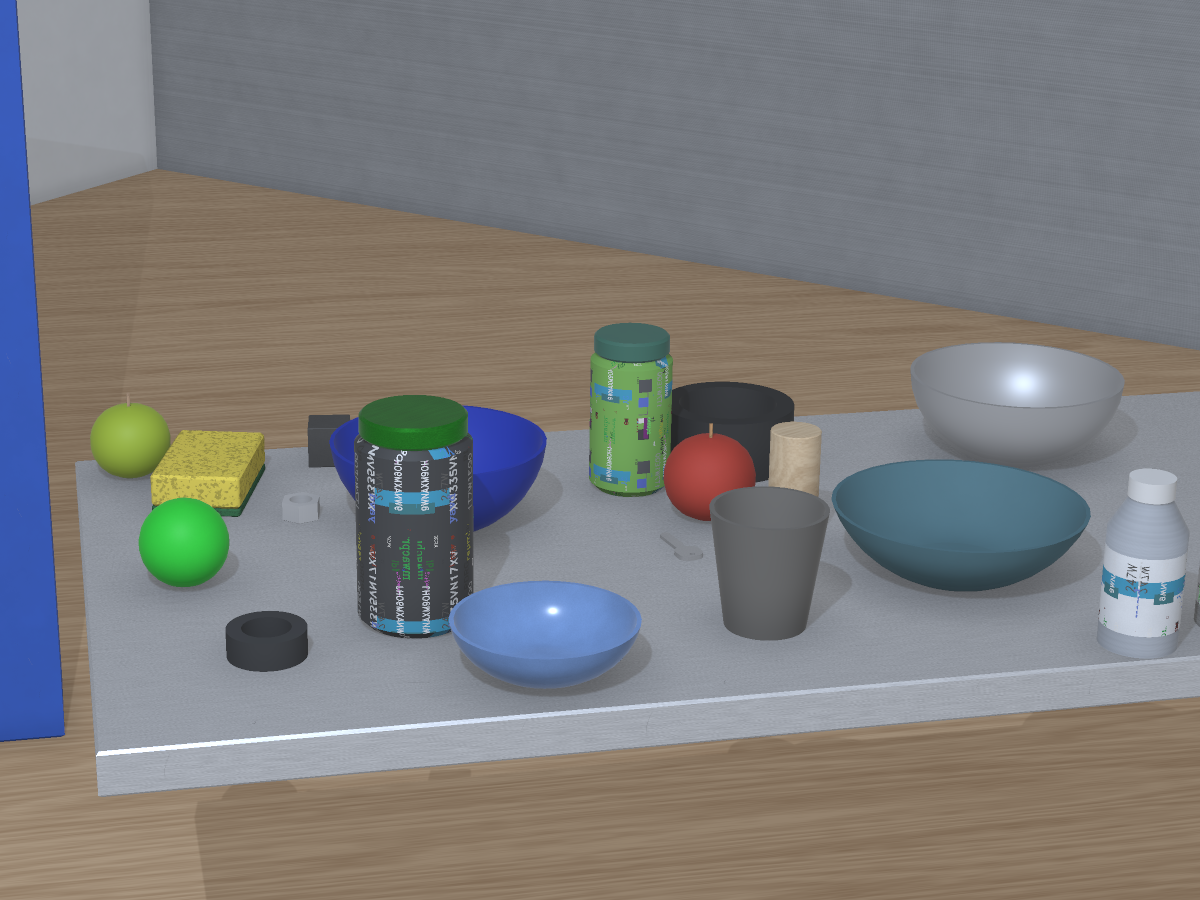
d(the key @ (681, 548), the jar @ (413, 514)) ... 25 cm.
camera-to-pixel (495, 395) distance ... 414 cm.
pixel (252, 665) z-depth ... 153 cm.
